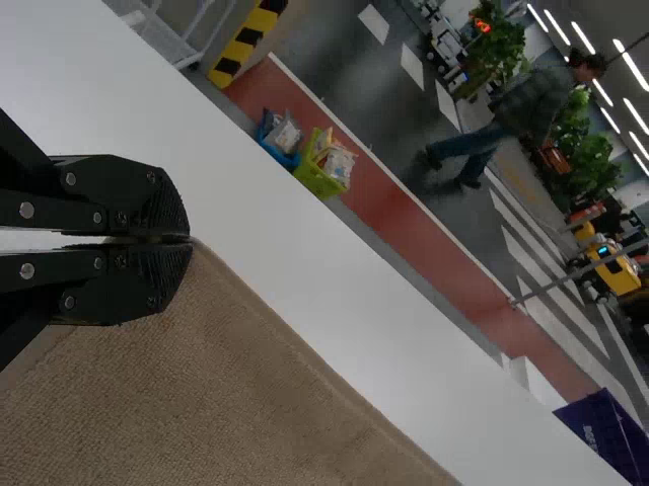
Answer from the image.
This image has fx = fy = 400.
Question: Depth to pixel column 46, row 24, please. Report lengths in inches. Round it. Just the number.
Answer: 12

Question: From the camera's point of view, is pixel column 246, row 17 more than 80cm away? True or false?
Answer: true

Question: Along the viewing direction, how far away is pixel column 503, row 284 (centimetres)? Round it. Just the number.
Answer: 359

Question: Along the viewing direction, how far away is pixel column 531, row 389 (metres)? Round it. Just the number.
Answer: 2.14

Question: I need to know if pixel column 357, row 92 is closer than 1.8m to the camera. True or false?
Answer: false

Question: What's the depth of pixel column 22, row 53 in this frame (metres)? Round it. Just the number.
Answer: 0.29

